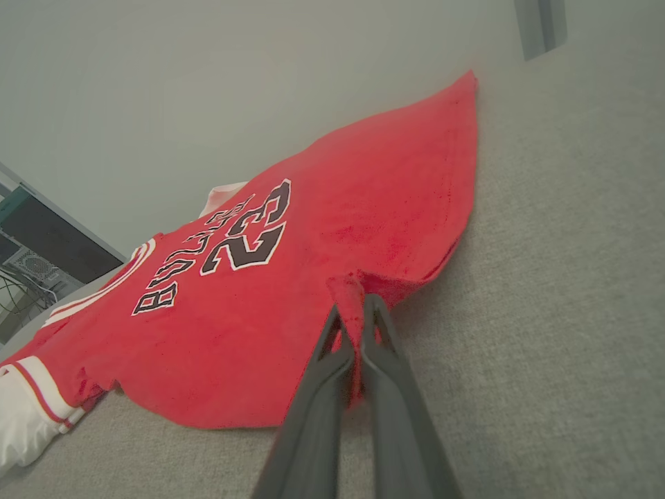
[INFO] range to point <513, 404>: 100mm
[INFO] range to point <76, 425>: 218mm
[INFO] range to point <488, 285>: 134mm
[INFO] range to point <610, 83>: 184mm
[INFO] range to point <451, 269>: 150mm
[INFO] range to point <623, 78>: 183mm
